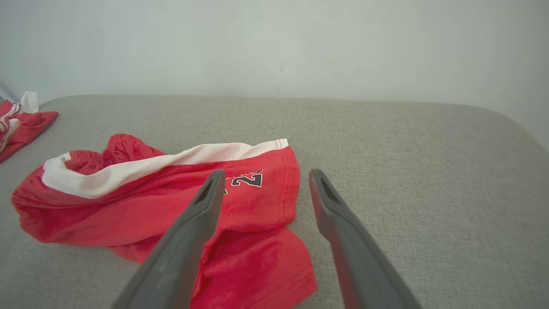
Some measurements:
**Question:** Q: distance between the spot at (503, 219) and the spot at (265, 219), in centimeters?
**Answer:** Approximately 25.5cm.

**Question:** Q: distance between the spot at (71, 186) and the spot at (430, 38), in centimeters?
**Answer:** Approximately 58.5cm.

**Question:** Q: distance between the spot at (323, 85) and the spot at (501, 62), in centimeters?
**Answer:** Approximately 36.2cm.

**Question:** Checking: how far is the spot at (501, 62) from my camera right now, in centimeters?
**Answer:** Approximately 40.1cm.

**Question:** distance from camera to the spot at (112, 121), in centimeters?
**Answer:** Approximately 36.5cm.

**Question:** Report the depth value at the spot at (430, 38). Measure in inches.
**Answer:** Approximately 15.7in.

